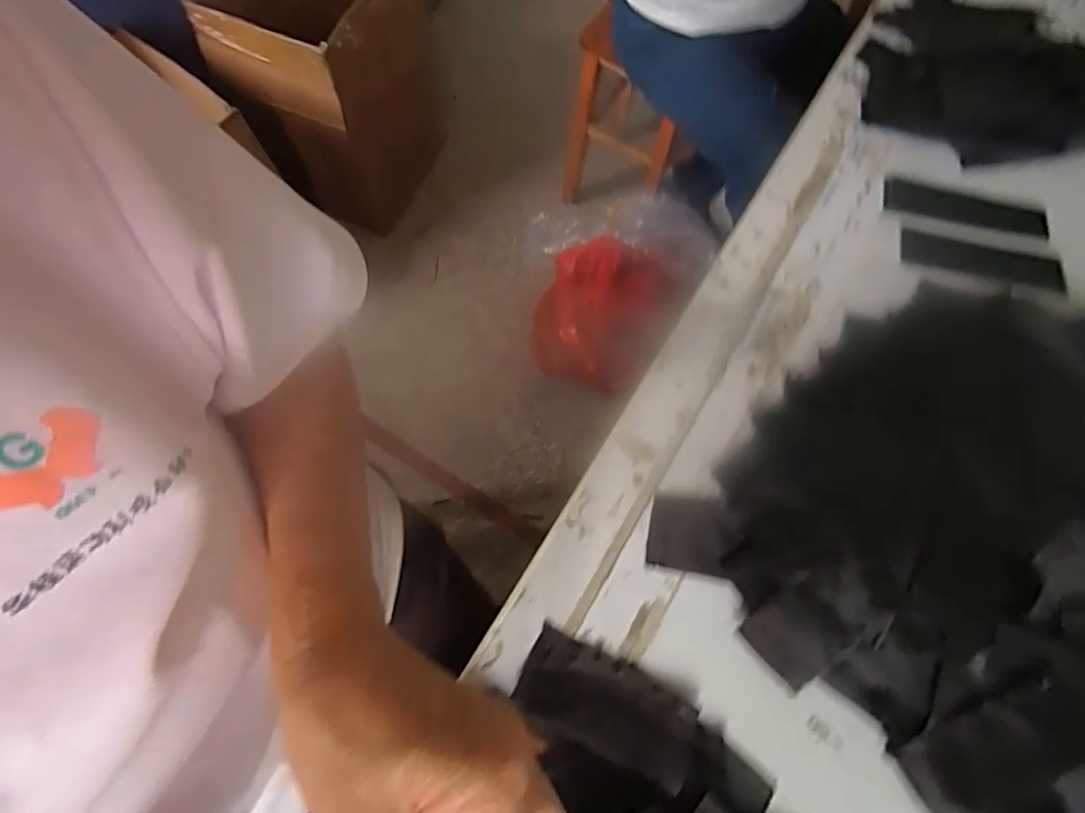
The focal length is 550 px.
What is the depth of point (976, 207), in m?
0.53
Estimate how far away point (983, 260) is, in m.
0.51
